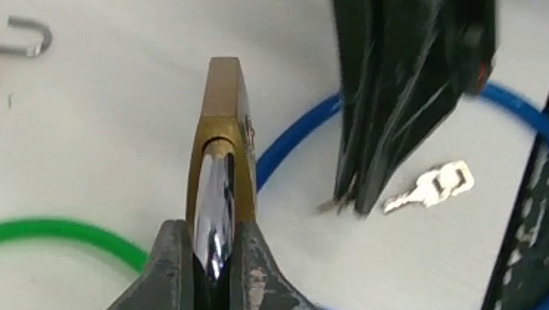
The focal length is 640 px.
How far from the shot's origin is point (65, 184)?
0.369 m

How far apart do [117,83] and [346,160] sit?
0.564ft

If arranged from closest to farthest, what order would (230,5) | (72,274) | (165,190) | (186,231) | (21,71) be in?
(186,231) < (72,274) < (165,190) < (21,71) < (230,5)

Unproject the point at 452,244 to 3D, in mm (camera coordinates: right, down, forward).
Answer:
(101, 51, 373)

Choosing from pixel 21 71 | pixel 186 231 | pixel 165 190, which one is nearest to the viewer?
pixel 186 231

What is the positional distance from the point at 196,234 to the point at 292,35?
12.58 inches

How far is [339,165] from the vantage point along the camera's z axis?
314mm

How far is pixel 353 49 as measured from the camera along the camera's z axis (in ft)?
0.951

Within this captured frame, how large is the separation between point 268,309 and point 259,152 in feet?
0.979

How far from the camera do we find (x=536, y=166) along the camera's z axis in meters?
0.400

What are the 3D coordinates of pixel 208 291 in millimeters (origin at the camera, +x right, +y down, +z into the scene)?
(-11, 22, 102)

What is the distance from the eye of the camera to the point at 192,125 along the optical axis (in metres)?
0.394

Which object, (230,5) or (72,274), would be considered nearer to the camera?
(72,274)

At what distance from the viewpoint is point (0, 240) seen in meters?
0.344

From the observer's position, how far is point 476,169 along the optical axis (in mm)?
397

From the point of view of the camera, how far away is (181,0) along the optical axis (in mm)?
437

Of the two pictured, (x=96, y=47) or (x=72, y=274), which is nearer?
(x=72, y=274)

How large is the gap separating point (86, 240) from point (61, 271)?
2.3 centimetres

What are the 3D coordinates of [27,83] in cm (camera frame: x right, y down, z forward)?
(-16.0, -4.6, 39.7)

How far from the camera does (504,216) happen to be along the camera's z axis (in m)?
0.384

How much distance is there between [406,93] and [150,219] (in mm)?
164

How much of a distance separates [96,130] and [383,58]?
0.623 feet
